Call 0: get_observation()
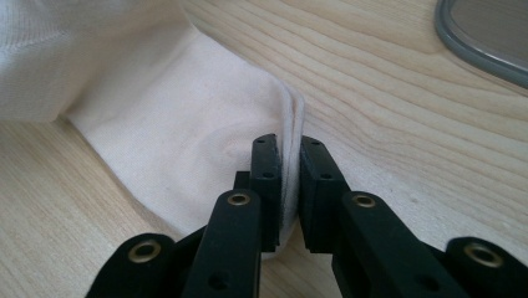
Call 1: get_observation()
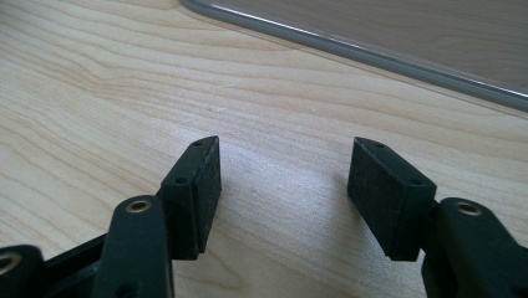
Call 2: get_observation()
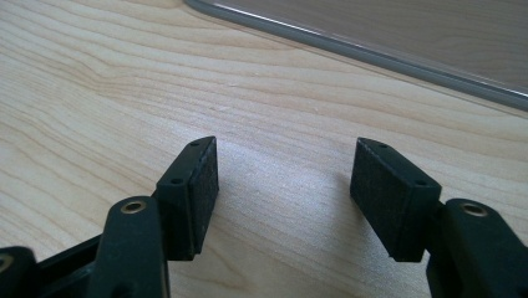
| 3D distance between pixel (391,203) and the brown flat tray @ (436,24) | 0.141 metres. |
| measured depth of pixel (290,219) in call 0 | 0.087 metres. |
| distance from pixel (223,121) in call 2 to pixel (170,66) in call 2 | 0.046 metres. |
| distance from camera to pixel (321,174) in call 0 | 0.075 metres. |
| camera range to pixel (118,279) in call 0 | 0.050 metres. |
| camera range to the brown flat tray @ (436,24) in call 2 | 0.156 metres. |
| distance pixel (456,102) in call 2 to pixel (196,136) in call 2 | 0.124 metres. |
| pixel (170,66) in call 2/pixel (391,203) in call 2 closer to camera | Pixel (391,203) in call 2. |
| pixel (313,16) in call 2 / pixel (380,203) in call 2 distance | 0.125 metres. |
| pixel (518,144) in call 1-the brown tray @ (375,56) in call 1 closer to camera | Pixel (518,144) in call 1. |
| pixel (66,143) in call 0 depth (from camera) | 0.130 metres. |
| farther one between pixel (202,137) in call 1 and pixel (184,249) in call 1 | Pixel (202,137) in call 1. |
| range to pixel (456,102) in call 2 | 0.129 metres. |
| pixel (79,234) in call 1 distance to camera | 0.098 metres. |
